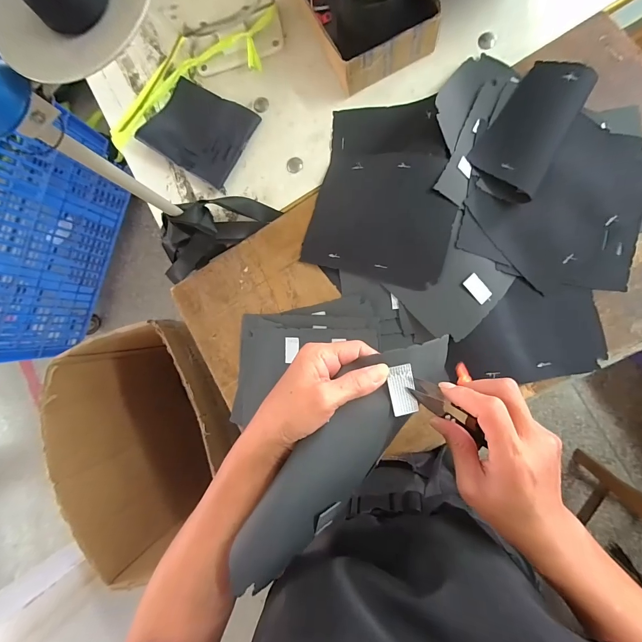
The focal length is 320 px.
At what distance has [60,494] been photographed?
829mm

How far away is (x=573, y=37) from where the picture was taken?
1.410 feet

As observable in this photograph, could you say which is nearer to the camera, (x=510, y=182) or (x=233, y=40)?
(x=510, y=182)

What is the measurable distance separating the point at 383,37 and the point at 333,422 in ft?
1.569

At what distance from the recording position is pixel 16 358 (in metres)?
1.235

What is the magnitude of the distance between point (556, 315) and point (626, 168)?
0.208m

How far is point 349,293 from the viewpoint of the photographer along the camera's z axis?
0.464 metres

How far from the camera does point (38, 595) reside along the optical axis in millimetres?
824

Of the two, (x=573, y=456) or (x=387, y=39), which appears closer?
(x=387, y=39)

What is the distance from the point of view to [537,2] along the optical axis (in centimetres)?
44.9

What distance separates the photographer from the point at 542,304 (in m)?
0.415

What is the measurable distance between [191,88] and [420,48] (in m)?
0.365

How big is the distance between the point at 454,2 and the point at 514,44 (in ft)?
0.369

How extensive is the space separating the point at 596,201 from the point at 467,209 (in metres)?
0.163

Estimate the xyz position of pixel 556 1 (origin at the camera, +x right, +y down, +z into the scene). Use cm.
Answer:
(33.2, -45.1, 44.4)

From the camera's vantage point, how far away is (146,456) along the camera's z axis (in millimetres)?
1026

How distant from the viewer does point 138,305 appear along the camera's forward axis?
151.8 centimetres

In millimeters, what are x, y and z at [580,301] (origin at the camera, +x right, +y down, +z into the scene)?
(337, -25, 411)

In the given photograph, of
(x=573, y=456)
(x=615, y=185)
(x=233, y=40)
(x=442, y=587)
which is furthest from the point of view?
(x=573, y=456)

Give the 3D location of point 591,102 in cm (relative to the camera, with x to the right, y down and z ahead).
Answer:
(35.8, -28.9, 41.7)

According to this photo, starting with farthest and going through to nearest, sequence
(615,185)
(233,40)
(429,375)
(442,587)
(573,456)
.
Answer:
(573,456) → (233,40) → (615,185) → (429,375) → (442,587)

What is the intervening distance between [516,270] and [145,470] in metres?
1.132

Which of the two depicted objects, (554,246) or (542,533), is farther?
(554,246)
